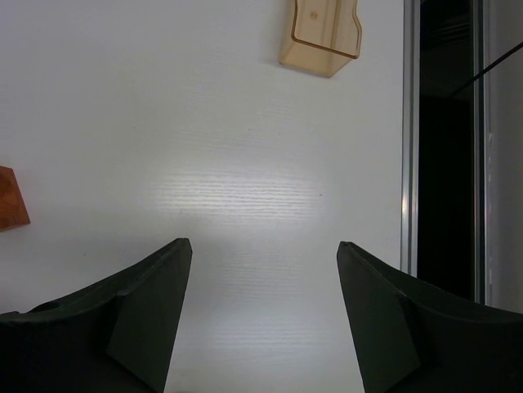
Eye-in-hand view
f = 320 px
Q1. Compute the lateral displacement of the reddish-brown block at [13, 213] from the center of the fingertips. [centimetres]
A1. left by 24.6cm

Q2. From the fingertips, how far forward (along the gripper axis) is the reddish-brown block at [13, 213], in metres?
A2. ~0.117m

